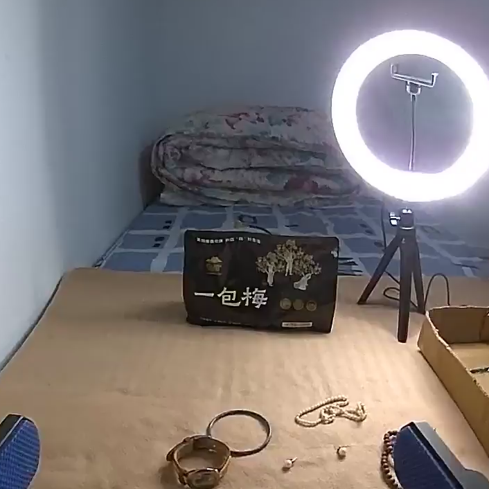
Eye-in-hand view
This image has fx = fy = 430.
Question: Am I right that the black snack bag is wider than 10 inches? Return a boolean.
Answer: false

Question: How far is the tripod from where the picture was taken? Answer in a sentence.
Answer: Along the camera's viewing axis, the tripod is 24.5 inches out.

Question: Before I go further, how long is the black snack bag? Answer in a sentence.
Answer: At full length, the black snack bag measures close to 9.2 inches.

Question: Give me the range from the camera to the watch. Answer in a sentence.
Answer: Measured from the camera, the watch is 15.2 inches away.

